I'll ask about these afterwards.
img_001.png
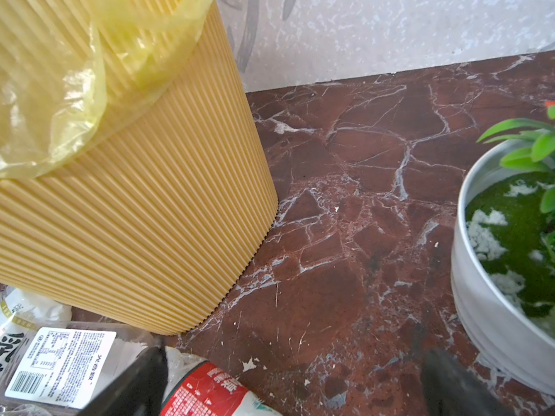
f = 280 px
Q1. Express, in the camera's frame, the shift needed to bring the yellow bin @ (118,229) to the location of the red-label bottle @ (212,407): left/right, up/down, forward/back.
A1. Right by 55 mm, down by 102 mm, forward by 5 mm

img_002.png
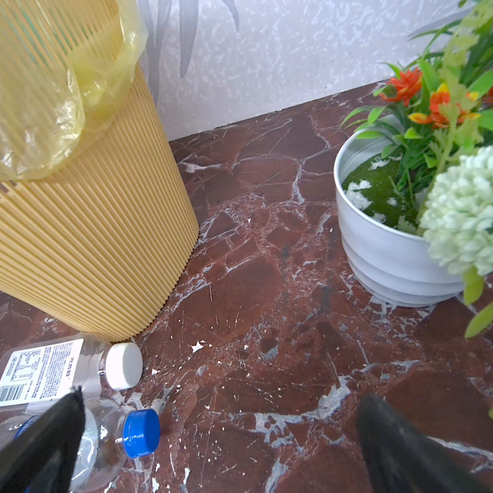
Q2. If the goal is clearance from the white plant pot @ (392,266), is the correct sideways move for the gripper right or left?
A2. Left

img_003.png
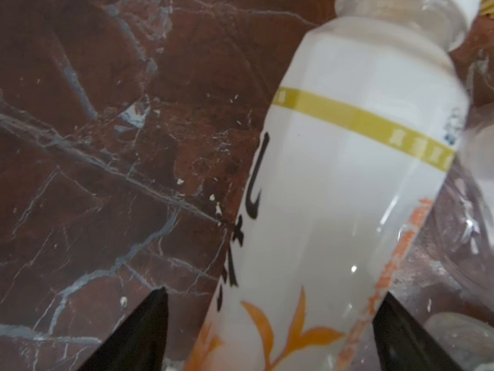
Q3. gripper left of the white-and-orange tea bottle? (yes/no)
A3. Yes

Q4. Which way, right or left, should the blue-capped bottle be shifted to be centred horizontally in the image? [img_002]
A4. Right

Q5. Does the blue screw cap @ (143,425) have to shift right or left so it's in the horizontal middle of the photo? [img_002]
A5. Right

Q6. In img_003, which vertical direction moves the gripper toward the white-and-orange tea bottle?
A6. Up

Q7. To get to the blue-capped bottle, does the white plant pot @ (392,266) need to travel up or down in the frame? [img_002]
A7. Down

